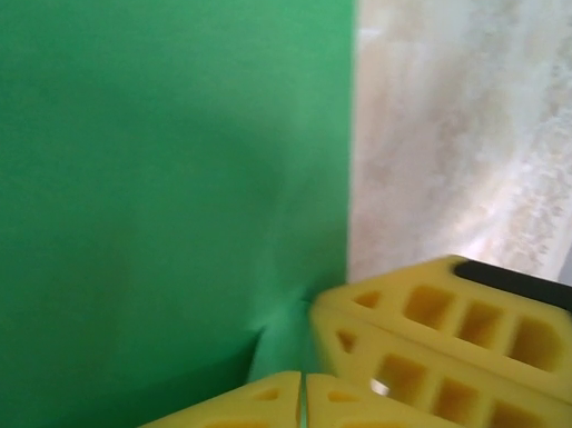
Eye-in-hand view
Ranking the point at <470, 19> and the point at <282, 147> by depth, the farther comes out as the point at <470, 19>.
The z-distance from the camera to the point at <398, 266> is 15 centimetres.
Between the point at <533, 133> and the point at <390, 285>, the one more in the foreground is the point at <390, 285>.
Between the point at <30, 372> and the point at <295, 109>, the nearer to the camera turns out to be the point at <30, 372>.
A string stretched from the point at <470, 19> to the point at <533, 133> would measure 12 centimetres.
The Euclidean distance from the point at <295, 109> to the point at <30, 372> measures 6 centimetres.
